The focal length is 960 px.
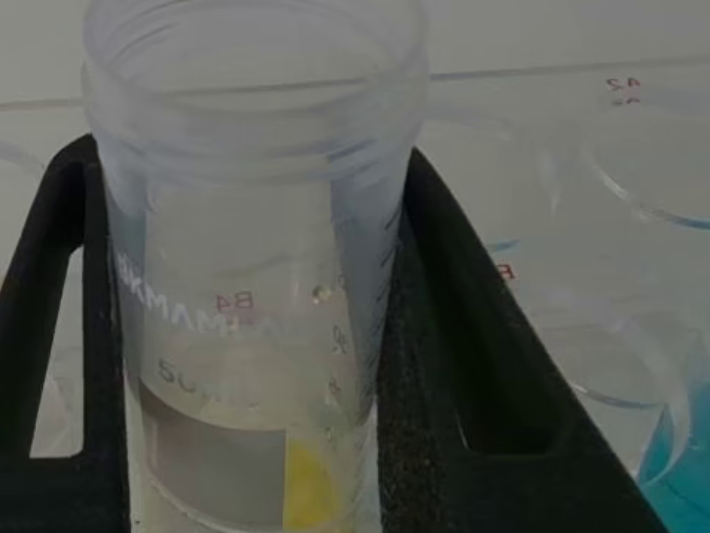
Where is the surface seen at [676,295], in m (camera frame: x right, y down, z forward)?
(0.069, 0.006, 0.233)

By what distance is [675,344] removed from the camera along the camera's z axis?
0.730 ft

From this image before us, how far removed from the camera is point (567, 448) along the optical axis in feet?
0.273

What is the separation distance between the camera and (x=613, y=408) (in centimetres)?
20.9

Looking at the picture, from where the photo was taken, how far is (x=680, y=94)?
280mm

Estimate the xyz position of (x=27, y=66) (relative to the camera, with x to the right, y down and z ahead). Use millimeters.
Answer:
(-89, -55, 249)

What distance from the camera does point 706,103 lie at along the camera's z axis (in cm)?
27.9

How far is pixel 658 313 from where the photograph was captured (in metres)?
0.228

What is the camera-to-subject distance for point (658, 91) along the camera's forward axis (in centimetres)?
28.0

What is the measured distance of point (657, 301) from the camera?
23.1 cm

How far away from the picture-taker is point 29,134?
0.233 metres
